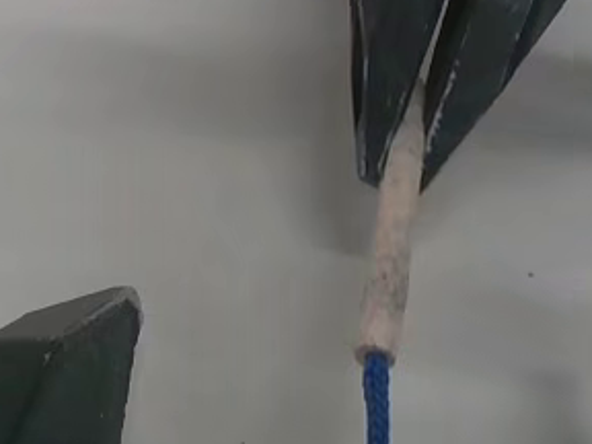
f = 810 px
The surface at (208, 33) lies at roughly 16.0 centimeters from the camera.
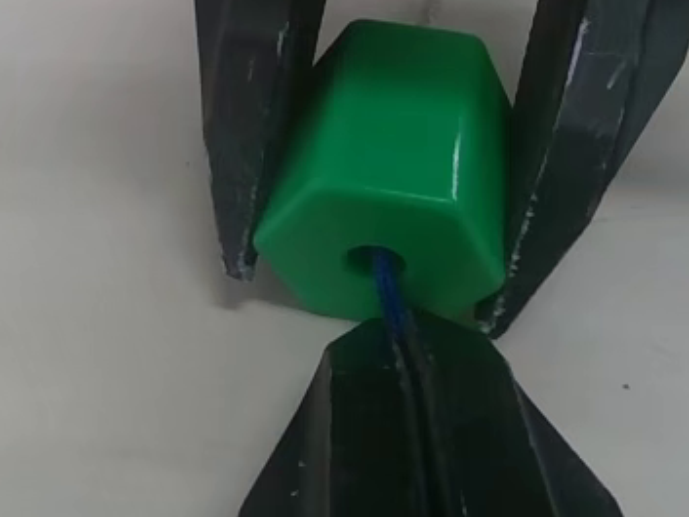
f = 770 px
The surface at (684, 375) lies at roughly 10.5 centimeters from the camera.
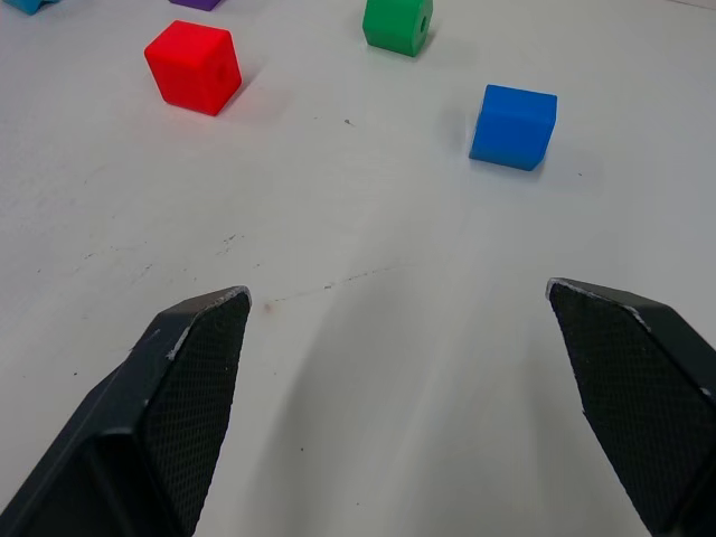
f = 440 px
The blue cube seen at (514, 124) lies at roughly 17.2 centimeters from the camera.
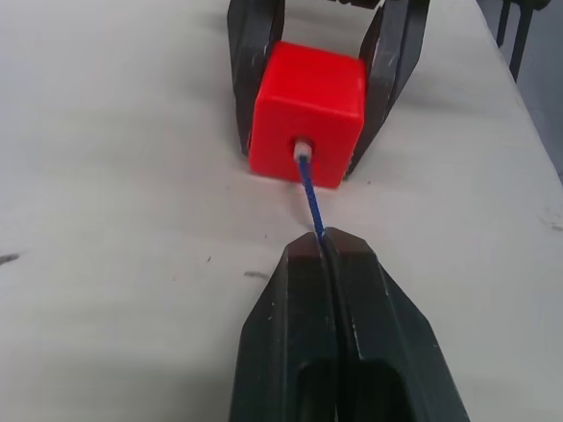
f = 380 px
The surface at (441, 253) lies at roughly 10.7 centimeters from the camera.
